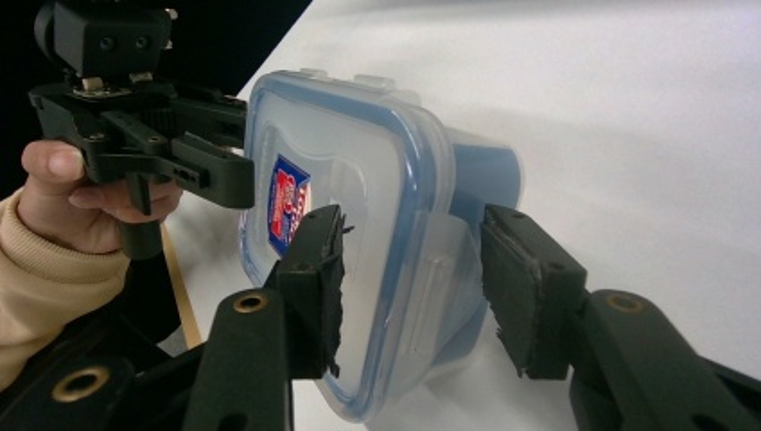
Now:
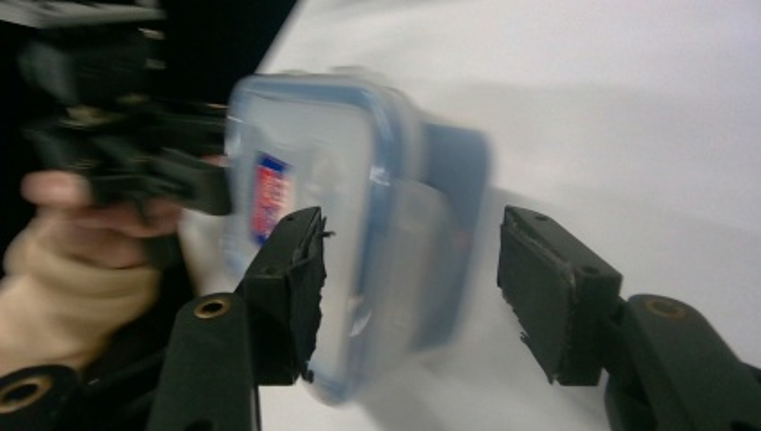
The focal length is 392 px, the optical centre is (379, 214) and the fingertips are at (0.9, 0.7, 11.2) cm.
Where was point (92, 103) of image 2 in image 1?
[103, 75]
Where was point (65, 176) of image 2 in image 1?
[71, 149]
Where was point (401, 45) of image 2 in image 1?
[421, 59]
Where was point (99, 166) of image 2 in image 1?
[110, 142]
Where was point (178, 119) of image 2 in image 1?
[194, 105]
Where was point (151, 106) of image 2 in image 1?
[166, 88]
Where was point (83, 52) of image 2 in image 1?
[100, 19]
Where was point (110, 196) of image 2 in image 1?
[116, 175]
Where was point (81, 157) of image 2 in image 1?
[88, 128]
